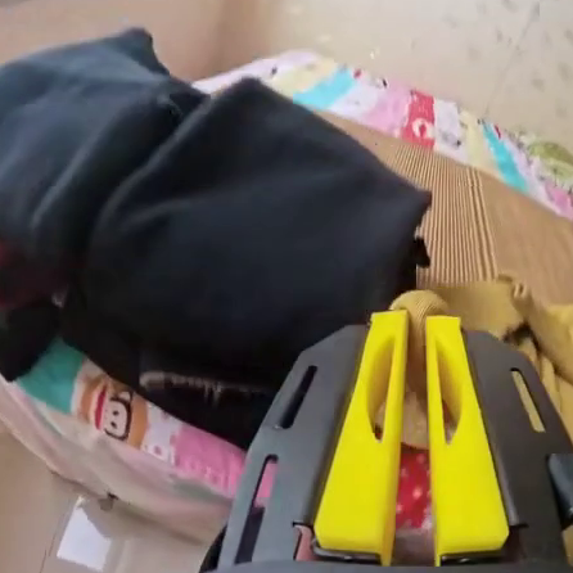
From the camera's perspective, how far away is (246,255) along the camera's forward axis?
0.235 meters

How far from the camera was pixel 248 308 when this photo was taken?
0.222 m

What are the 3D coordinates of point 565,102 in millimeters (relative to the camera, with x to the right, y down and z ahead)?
(1227, -950, 1249)

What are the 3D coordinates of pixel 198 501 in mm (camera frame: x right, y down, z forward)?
(-98, 197, 316)

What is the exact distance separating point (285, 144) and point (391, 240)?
4.85 inches

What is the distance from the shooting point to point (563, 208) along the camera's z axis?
918mm

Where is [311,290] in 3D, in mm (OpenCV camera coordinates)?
(15, 3, 231)

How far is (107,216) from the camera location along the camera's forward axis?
22.4 centimetres

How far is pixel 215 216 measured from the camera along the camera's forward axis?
0.800 feet

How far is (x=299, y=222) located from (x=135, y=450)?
0.805 feet

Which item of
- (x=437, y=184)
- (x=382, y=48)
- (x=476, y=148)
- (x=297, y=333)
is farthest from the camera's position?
(x=382, y=48)

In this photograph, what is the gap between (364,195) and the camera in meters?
0.294

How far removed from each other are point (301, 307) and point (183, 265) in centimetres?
7.7

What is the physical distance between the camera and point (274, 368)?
0.228 meters

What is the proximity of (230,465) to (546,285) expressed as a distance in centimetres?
60.9

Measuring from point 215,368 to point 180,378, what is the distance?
2.9 centimetres

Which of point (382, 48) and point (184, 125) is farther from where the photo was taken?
point (382, 48)

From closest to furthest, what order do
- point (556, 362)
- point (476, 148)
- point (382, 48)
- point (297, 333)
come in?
point (297, 333), point (556, 362), point (476, 148), point (382, 48)

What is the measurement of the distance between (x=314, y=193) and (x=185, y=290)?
0.122m

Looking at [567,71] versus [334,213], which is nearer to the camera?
[334,213]

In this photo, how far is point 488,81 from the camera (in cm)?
138.1

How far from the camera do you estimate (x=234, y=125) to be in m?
0.293

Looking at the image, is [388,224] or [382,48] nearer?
[388,224]
